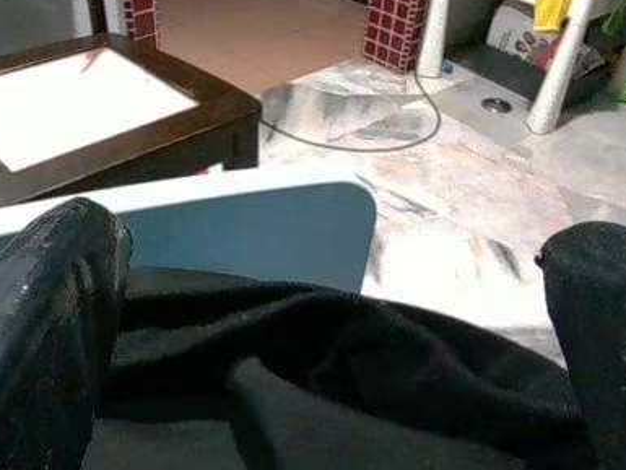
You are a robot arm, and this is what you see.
Question: Relative to the camera, is the spot at pixel (353, 332) farther off than the spot at pixel (499, 143)?
Answer: no

Question: Give the depth of the spot at pixel (410, 425) relative to the camera.
Answer: 222 mm

Question: Tell me the distance from the viewpoint to the spot at pixel (77, 4).
Answer: 1152 mm

Question: The spot at pixel (103, 272) vs the spot at pixel (478, 270), which is nearer the lens?
Answer: the spot at pixel (103, 272)

Question: I'm checking: the spot at pixel (421, 49) further than 3000 mm from the camera?
Answer: no

